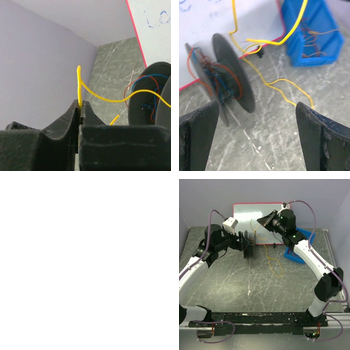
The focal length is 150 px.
Question: How far across, left or right, is the spool near (231, 83) from the jaws, in millimetres?
Answer: About 62 millimeters left.

Question: Advance the TCP 86 millimeters along its approach direction: would it remain short of the spool near (231, 83)? Answer yes or no.
Answer: Yes.

